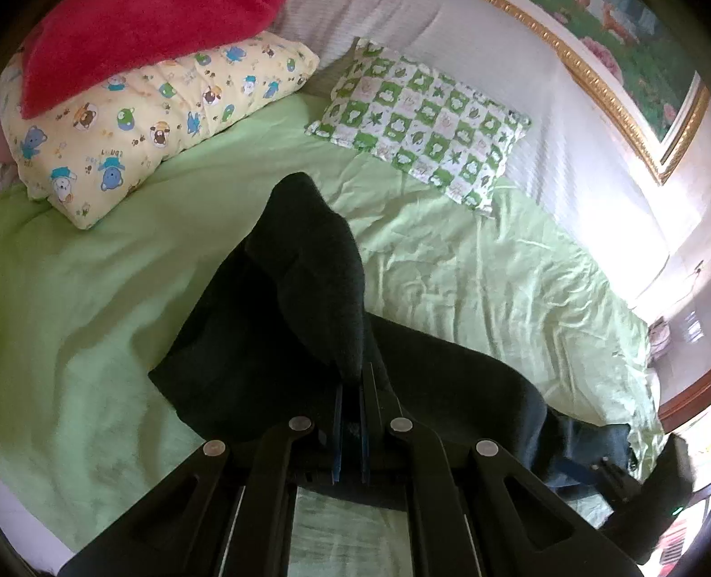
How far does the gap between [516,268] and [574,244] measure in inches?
13.77

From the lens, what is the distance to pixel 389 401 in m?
0.087

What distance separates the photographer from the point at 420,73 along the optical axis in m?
0.374

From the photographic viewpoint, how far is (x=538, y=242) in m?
0.507

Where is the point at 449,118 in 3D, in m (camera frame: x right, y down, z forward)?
(0.164, -0.297, 0.399)

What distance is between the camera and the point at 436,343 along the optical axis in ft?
0.815

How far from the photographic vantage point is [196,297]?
0.664 ft

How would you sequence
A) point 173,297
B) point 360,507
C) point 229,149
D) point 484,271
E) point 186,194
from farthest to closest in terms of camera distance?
point 484,271
point 229,149
point 186,194
point 173,297
point 360,507

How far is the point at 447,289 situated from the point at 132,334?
0.334 meters

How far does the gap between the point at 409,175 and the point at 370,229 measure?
0.184 meters

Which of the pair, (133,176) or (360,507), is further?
(133,176)

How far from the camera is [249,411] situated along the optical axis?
0.158 meters

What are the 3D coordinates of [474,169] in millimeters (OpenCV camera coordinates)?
(210, -212, 431)

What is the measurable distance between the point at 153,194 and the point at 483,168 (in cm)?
50.5

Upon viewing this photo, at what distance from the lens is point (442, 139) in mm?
408

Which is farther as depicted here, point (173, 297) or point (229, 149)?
point (229, 149)

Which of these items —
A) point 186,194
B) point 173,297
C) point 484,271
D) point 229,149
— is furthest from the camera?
point 484,271

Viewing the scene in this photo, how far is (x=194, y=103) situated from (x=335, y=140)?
0.241 m

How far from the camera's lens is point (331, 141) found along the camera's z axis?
0.423 meters

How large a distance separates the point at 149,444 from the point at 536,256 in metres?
0.633

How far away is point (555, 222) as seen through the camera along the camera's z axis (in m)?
0.552

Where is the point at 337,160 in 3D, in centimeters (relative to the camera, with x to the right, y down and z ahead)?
(-2.7, -19.8, 39.7)

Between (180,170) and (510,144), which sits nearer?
(180,170)
